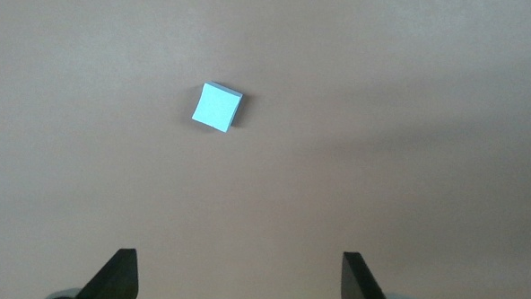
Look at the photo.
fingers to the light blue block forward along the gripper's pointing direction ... 15.1 inches
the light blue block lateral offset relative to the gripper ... left by 2.2 inches
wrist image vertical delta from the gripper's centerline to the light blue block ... up by 3.5 inches
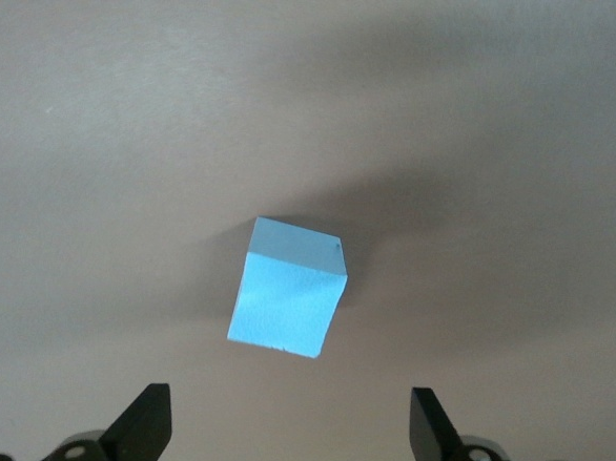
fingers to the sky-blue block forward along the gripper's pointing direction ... 2.8 inches
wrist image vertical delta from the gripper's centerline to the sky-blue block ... up by 1.6 inches
